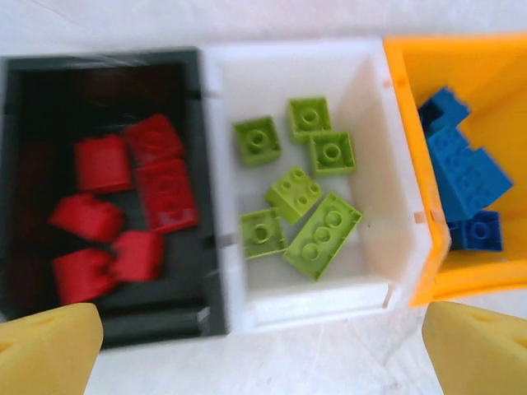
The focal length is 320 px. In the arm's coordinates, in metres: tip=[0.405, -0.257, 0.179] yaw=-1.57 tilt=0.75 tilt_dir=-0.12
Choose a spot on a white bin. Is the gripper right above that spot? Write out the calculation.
White bin: at (305, 296)
Where the gripper would land: (240, 307)
Gap right in the picture ≈ 0.042 m
Gap up in the picture ≈ 0.006 m
Picture right, in the arm's axes = (cos(yaw), sin(yaw)) = (cos(-1.57), sin(-1.57)) = (0.001, -1.000)
Picture up, in the arm's axes = (-sin(yaw), cos(yaw)) = (1.000, 0.001)
Move = gap right × picture right + gap up × picture up = 0.042 × (0.001, -1.000) + 0.006 × (1.000, 0.001) = (0.006, -0.042) m
Target = tip + move = (0.405, -0.257) + (0.006, -0.042) = (0.411, -0.299) m
Length of the move = √(0.006² + (-0.042)²) = 0.042 m
Lined up (within 0.02 m)? 0.042 ≥ 0.02, so no
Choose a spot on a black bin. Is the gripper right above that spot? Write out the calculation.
Black bin: at (99, 58)
Where the gripper would land: (240, 307)
Gap right in the picture ≈ -0.090 m
Gap up in the picture ≈ 0.145 m
Picture right, in the arm's axes = (cos(yaw), sin(yaw)) = (cos(-1.57), sin(-1.57)) = (0.001, -1.000)
Picture up, in the arm's axes = (-sin(yaw), cos(yaw)) = (1.000, 0.001)
Move = gap right × picture right + gap up × picture up = -0.090 × (0.001, -1.000) + 0.145 × (1.000, 0.001) = (0.145, 0.090) m
Target = tip + move = (0.405, -0.257) + (0.145, 0.090) = (0.550, -0.167) m
Length of the move = √(0.145² + 0.090²) = 0.171 m
Lined up (within 0.02 m)? 0.171 ≥ 0.02, so no
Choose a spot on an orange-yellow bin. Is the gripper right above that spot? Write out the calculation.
Orange-yellow bin: at (419, 159)
Where the gripper would land: (240, 307)
Gap right in the picture ≈ 0.107 m
Gap up in the picture ≈ 0.086 m
Picture right, in the arm's axes = (cos(yaw), sin(yaw)) = (cos(-1.57), sin(-1.57)) = (0.001, -1.000)
Picture up, in the arm's axes = (-sin(yaw), cos(yaw)) = (1.000, 0.001)
Move = gap right × picture right + gap up × picture up = 0.107 × (0.001, -1.000) + 0.086 × (1.000, 0.001) = (0.086, -0.107) m
Target = tip + move = (0.405, -0.257) + (0.086, -0.107) = (0.491, -0.364) m
Length of the move = √(0.086² + (-0.107)²) = 0.137 m
Lined up (within 0.02 m)? 0.137 ≥ 0.02, so no
